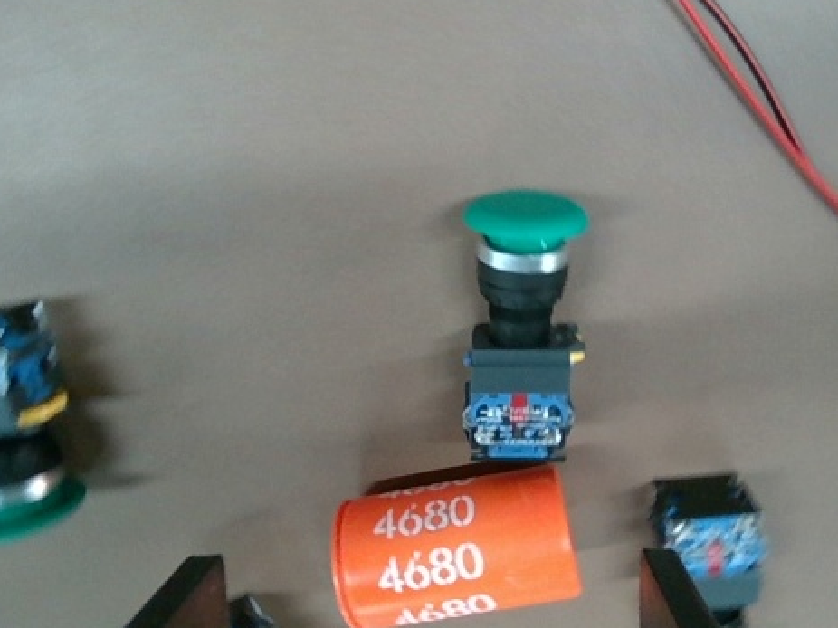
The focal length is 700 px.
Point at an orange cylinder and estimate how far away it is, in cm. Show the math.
Position in the image: (482, 543)
Edge pixels: (333, 569), (569, 529)
Span in pixels = √((569 - 333)² + (569 - 529)²) = 239 px
Actual span ≈ 8.0 cm
Distance from the camera = focal length · actual span / span in pixels = 700 · 8.0 / 239 = 23.4 cm
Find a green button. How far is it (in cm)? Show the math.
Position in the image: (518, 221)
Edge pixels: (466, 221), (589, 221)
Span in pixels = 589 - 466 = 123 px
Actual span ≈ 3.8 cm
Distance from the camera = focal length · actual span / span in pixels = 700 · 3.8 / 123 = 21.6 cm
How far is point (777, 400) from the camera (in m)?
0.257
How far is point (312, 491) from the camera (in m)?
0.270
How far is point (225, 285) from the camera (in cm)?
24.5
